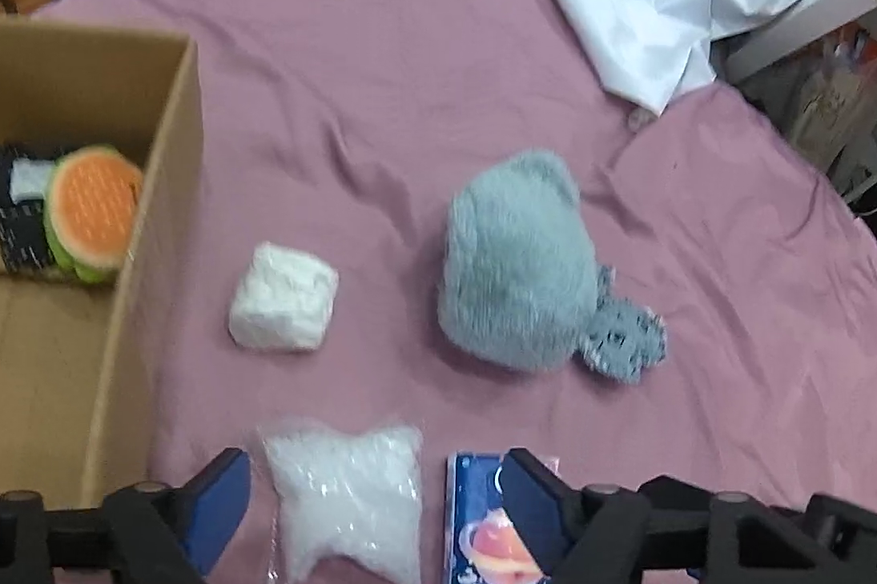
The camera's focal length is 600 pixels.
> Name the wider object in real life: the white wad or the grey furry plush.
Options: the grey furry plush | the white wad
the grey furry plush
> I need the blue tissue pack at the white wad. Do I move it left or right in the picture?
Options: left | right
left
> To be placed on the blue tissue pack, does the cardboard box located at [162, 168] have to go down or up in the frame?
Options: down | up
down
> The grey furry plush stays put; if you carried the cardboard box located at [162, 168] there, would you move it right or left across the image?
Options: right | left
right
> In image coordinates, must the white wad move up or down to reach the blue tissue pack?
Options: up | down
down
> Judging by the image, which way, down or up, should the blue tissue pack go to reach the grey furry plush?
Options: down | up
up
